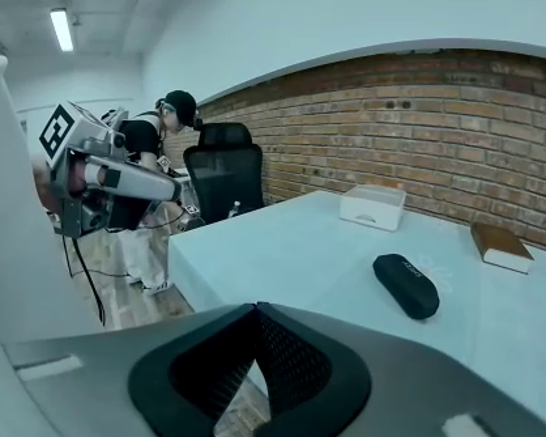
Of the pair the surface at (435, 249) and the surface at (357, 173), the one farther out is the surface at (357, 173).
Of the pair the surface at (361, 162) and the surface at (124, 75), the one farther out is the surface at (124, 75).
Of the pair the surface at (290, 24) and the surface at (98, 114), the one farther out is the surface at (98, 114).
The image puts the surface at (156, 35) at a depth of two hundred eight centimetres.
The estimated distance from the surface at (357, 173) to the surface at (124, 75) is four hundred fifty-one centimetres.
